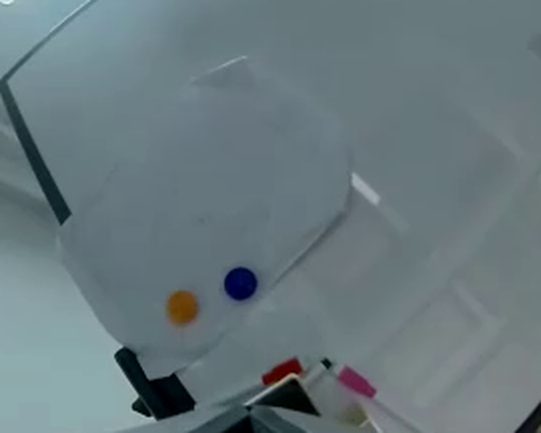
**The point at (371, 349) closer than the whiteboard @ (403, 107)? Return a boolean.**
true

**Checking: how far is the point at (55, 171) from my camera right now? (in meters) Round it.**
0.35 m, roughly.

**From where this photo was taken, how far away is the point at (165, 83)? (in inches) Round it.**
Depth: 14 in.

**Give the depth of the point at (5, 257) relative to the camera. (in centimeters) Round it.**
Maybe 181 cm.

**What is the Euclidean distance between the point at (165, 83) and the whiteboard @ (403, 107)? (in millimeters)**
Just about 287 mm.

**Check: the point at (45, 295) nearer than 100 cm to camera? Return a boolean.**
false

